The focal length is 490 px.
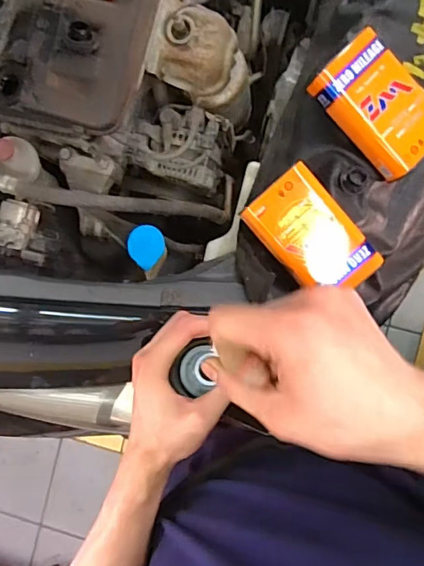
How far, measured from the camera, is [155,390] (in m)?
0.419

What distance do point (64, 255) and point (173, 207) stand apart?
0.235 m

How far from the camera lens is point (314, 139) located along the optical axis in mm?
760

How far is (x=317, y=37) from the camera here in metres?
0.829

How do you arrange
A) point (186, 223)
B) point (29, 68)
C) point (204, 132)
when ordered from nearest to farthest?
1. point (29, 68)
2. point (204, 132)
3. point (186, 223)

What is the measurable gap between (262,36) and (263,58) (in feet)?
0.146

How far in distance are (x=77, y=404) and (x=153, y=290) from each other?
0.238 meters

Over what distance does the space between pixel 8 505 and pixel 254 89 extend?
1.491 meters

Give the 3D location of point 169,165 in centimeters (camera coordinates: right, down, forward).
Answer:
(-7.4, -20.5, 86.0)

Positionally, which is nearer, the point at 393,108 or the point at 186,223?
the point at 393,108

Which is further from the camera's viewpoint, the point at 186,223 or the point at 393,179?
the point at 186,223

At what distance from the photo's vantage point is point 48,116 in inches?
30.60

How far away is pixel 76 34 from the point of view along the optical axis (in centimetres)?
73.4

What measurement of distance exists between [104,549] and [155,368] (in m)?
0.157

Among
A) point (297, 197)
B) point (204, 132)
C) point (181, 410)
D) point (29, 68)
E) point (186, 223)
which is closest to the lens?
point (181, 410)

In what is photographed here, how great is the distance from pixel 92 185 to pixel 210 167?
0.218 m

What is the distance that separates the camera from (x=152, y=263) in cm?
79.1

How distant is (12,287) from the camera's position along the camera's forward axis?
696 millimetres

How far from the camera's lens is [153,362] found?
42.6cm

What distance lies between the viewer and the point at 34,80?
757 mm

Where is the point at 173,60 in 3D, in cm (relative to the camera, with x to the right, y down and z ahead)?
(-6.7, -38.5, 85.5)

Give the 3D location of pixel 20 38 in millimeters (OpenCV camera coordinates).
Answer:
(-296, -377, 763)

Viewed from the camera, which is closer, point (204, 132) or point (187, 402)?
point (187, 402)
